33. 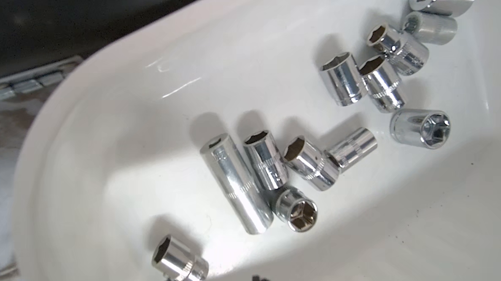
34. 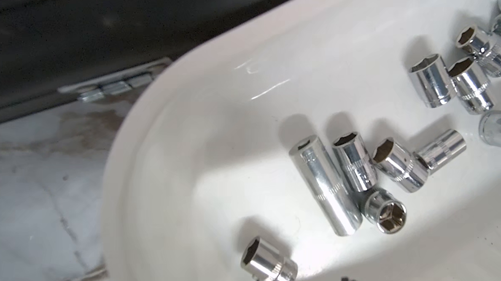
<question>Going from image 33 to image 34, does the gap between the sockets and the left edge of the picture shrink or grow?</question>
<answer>grow</answer>
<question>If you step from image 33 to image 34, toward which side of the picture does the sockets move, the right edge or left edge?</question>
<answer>right edge</answer>
